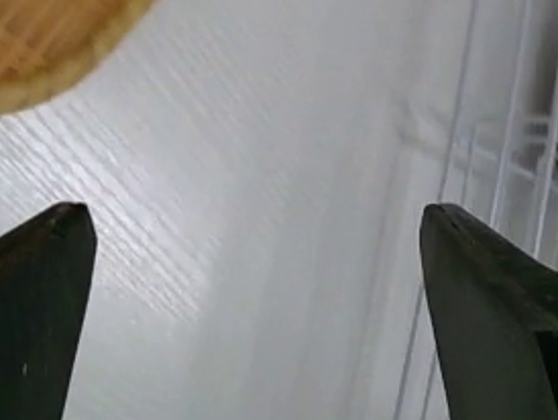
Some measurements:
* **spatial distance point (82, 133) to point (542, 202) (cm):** 27.5
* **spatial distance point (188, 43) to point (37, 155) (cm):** 7.1
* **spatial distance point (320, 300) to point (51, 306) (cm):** 22.4
